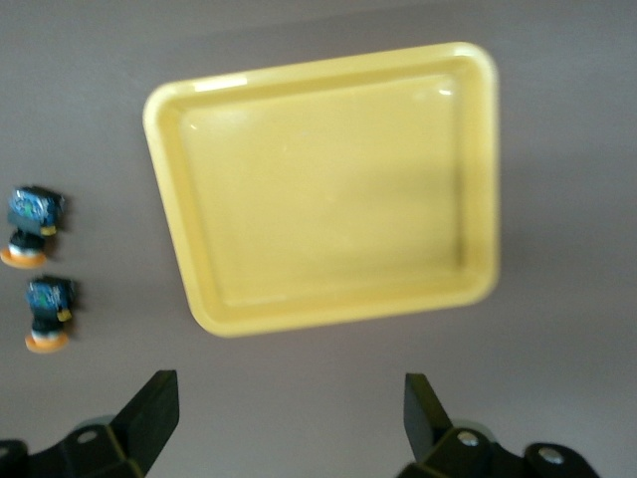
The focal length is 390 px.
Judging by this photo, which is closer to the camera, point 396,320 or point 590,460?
point 396,320

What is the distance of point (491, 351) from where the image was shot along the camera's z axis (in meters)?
0.468

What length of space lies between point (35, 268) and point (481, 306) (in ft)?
1.675

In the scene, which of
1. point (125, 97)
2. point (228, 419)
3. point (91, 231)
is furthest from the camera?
point (228, 419)

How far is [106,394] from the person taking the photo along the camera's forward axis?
18.61 inches

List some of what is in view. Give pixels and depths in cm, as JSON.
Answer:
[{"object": "yellow tray", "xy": [328, 189], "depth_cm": 40.8}]

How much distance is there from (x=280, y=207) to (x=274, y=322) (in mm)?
125

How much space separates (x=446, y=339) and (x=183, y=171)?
0.354m

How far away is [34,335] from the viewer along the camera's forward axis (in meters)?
0.417

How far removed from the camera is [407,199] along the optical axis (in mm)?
414

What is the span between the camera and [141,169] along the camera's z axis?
39.9 cm

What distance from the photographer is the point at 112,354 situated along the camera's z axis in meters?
0.458

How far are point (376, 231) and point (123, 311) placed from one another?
30.4 cm

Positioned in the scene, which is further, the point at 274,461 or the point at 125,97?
the point at 274,461

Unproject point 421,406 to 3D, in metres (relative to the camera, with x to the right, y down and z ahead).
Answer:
(0.032, 0.054, 0.124)

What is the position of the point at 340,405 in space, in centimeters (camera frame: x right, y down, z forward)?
(2.5, 20.9, 48.4)

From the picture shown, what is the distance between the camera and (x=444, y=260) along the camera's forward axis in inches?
17.12

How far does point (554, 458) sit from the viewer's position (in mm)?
95
